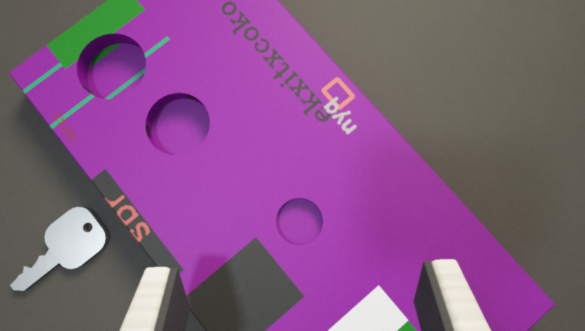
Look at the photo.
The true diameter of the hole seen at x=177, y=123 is 25 mm.
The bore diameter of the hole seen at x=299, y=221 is 18 mm.
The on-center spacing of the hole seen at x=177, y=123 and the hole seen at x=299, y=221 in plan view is 61 mm.
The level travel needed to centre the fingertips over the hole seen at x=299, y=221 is 20 mm.
